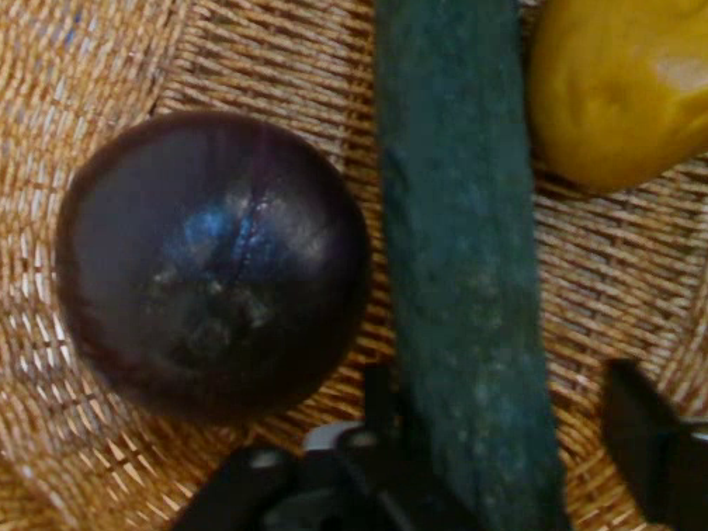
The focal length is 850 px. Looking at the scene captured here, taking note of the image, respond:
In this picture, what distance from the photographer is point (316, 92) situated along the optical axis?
271mm

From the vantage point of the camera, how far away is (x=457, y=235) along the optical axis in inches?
7.74

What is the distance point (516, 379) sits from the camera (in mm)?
189

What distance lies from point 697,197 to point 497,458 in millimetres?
121

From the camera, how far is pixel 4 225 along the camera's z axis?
241 millimetres

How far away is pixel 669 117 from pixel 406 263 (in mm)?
77

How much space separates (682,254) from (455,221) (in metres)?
0.093

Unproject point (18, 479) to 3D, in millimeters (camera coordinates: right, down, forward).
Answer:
(-82, 53, 210)

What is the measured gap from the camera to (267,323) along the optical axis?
0.656ft

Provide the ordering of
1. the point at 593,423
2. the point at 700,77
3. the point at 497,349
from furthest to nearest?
the point at 593,423
the point at 700,77
the point at 497,349

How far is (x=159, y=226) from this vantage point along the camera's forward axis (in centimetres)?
19.5

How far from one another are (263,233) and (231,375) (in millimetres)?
35

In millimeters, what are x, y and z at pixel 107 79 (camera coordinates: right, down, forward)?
(-77, -58, 265)

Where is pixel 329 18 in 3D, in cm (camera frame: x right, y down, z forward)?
(-0.8, -7.9, 27.3)

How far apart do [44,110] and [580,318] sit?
170 mm

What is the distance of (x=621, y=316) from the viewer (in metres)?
0.254

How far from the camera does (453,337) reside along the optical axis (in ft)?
0.624

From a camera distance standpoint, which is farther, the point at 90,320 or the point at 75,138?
the point at 75,138

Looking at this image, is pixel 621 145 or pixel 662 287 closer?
pixel 621 145

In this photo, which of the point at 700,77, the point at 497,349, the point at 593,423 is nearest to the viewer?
the point at 497,349

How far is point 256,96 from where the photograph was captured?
0.895ft

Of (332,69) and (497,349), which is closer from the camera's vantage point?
(497,349)

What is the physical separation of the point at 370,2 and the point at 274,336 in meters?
0.126
